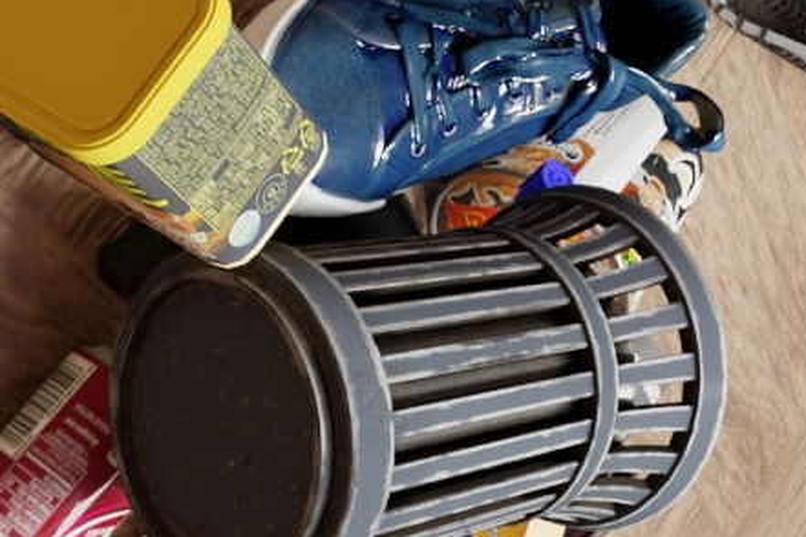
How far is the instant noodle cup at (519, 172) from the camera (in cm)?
91.7
